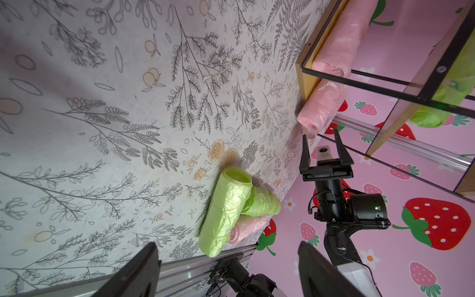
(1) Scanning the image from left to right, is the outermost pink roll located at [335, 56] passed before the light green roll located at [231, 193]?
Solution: no
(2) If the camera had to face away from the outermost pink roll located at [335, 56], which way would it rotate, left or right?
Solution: left
